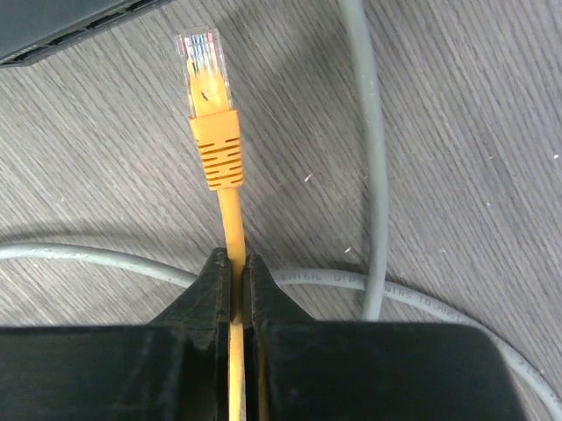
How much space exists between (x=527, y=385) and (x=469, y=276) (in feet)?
0.21

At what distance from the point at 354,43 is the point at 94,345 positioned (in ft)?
0.40

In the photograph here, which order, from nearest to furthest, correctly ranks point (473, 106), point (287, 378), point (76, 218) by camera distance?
1. point (287, 378)
2. point (473, 106)
3. point (76, 218)

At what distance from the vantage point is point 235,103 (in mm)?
136

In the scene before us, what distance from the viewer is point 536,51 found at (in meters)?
0.13

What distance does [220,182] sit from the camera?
112mm

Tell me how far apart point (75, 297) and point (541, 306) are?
20.4 cm

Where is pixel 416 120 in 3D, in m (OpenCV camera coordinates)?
(0.047, -0.031, 0.137)

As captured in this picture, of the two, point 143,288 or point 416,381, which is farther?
point 143,288

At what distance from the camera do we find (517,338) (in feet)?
0.56

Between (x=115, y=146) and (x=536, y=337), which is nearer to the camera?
(x=115, y=146)

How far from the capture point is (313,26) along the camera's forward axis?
12.6cm

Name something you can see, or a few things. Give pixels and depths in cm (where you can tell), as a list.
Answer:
- flat black box [36, 27]: 10.6 cm
- orange cable [231, 210]

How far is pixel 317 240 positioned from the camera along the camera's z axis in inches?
6.12

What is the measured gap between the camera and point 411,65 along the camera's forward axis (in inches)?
5.12

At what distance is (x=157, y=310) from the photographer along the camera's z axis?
172 mm

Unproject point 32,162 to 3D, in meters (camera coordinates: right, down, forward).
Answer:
(-0.102, -0.020, 0.146)

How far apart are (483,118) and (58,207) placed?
0.17 m
